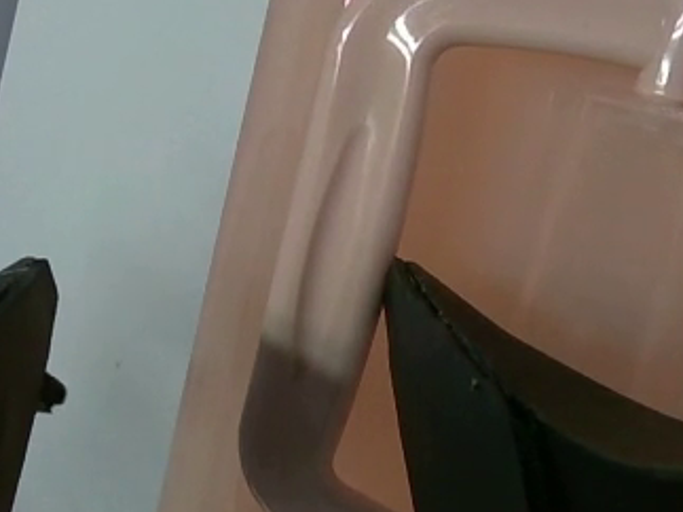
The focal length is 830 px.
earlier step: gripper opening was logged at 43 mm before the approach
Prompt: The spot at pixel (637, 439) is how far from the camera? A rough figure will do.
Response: 78 millimeters

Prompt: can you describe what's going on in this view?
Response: a close-up shows a glossy pinkish-beige object with a raised, rounded rim or handle next to a plain pale surface. two dark gripper fingers come in from the lower part of the view, one on each side of the rounded part. a shadow falls across the lower end of it.

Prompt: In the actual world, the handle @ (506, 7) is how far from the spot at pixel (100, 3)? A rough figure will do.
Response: 507 millimeters

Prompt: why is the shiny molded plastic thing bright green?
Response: it's not green, it's a pinkish beige

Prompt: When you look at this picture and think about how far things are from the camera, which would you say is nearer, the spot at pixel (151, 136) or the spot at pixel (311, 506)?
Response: the spot at pixel (311, 506)

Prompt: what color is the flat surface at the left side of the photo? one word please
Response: white

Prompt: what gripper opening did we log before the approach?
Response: the gripper opening was logged at 43 mm.

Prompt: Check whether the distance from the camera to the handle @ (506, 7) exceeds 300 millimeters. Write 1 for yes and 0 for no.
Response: 0

